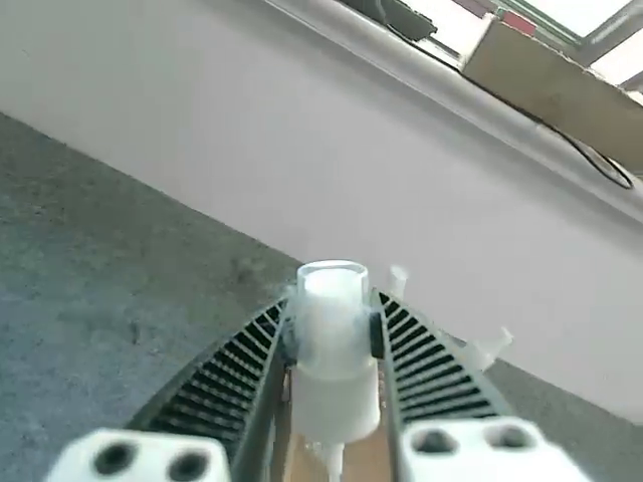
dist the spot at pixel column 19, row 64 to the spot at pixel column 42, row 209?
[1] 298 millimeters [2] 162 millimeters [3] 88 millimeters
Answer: [2]
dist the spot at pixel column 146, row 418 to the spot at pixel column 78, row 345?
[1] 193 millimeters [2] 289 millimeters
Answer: [2]
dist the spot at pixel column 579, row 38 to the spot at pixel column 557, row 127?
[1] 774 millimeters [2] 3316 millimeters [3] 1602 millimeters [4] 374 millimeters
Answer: [4]
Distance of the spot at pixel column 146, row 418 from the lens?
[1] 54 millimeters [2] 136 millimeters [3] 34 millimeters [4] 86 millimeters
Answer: [4]
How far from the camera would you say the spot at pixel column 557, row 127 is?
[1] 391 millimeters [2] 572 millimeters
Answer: [1]
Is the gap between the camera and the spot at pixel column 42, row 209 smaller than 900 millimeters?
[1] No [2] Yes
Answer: [2]
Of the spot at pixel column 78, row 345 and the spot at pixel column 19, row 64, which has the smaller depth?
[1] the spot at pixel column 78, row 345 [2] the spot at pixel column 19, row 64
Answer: [1]
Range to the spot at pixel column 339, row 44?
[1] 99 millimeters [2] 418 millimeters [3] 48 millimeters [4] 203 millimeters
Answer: [2]
